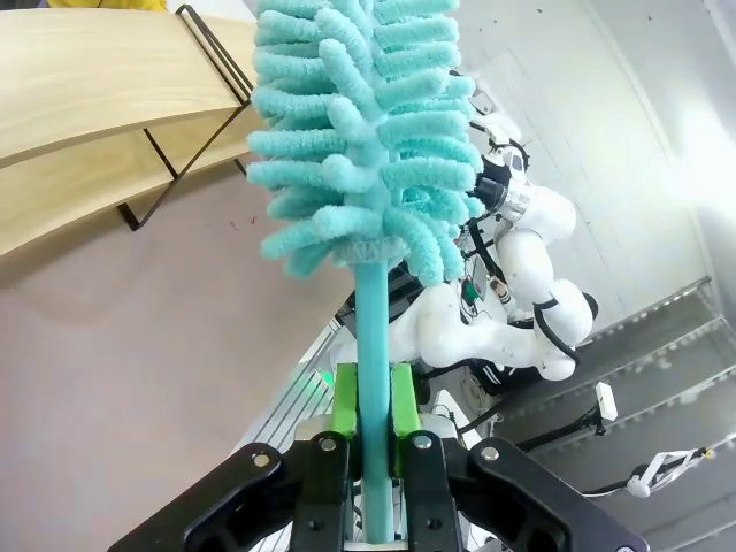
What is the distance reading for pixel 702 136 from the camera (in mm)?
1999

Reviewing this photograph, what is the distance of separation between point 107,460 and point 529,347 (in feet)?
3.150

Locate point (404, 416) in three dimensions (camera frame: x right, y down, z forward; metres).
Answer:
(0.010, 0.039, 0.117)

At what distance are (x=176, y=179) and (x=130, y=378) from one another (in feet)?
1.067

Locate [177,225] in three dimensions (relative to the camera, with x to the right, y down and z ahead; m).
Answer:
(-0.385, -0.115, 0.777)

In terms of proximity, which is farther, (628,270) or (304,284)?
(628,270)

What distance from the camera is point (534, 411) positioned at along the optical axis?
140.55 inches

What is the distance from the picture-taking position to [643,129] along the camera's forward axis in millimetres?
2738

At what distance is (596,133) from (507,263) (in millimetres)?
2933

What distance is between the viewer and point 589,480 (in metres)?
2.576

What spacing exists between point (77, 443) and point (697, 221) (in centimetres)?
421.8

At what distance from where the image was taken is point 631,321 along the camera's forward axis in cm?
356.2

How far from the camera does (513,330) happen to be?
1047mm

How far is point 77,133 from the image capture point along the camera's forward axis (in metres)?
0.289

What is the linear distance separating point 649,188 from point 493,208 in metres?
3.192

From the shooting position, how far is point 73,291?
53.9 cm

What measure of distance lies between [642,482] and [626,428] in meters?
2.013

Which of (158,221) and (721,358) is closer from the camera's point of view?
(158,221)

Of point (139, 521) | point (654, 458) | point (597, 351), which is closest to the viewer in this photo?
point (139, 521)

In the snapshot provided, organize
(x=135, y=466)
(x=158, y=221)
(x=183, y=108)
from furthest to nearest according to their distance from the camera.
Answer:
(x=158, y=221)
(x=135, y=466)
(x=183, y=108)

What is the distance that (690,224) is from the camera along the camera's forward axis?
2.945m

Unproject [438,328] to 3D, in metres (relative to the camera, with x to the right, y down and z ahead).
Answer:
(0.171, 0.112, 1.009)

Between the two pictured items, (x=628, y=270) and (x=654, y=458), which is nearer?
(x=654, y=458)
